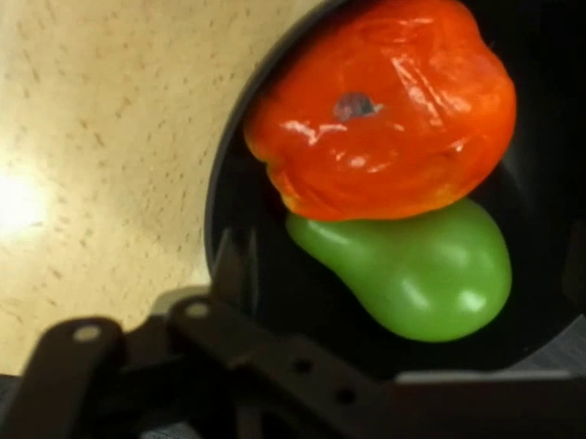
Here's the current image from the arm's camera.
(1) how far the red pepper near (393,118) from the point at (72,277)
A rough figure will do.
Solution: That's roughly 0.16 m.
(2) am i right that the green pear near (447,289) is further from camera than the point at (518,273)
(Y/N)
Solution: N.
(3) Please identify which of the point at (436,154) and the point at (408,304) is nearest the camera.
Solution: That would be the point at (436,154).
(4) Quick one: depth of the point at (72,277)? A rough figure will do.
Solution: 0.24 m from the camera.
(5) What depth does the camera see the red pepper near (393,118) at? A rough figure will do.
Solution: Somewhere near 0.16 m.
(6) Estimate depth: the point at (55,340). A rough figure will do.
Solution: 0.10 m.
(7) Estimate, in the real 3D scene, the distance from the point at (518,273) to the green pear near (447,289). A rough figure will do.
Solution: Just about 0.06 m.
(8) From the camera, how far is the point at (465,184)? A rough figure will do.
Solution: About 0.18 m from the camera.
